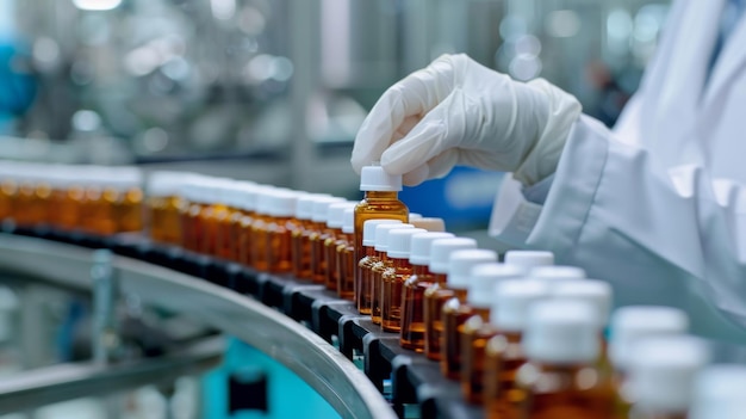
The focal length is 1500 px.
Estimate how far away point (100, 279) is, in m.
1.444
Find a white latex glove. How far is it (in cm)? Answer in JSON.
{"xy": [466, 124], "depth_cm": 108.3}
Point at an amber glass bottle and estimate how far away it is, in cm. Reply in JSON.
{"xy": [375, 208], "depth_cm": 103.6}
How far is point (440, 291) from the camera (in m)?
0.861
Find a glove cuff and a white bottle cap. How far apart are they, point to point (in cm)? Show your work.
Glove cuff: pixel (549, 134), depth ≈ 117.5 cm
White bottle cap: pixel (641, 328), depth ≈ 71.4 cm
Gap in the image plane ≈ 11.6 cm
Depth gap = 117.5 - 71.4 = 46.1 cm
Total distance = √(gap in the image plane² + depth gap²) = √(11.6² + 46.1²) = 47.5 cm
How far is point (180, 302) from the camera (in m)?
1.351
